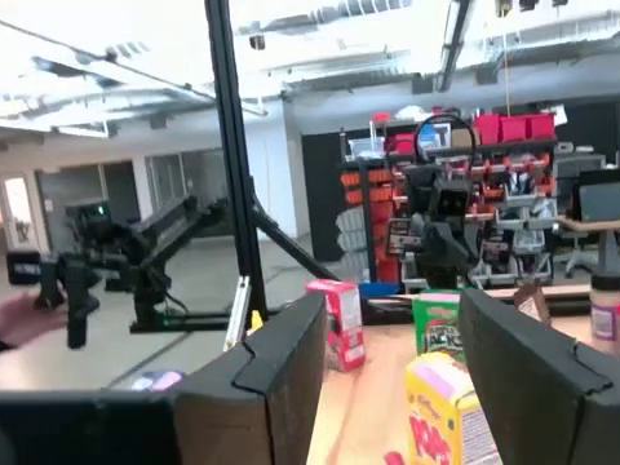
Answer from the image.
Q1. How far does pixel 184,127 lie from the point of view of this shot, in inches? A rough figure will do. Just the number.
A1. 198

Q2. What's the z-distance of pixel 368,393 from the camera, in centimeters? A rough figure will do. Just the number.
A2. 53

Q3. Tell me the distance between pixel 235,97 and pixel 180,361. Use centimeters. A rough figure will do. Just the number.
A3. 221

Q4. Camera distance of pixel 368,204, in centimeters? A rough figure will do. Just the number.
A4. 263

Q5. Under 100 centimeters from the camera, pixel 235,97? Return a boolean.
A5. true

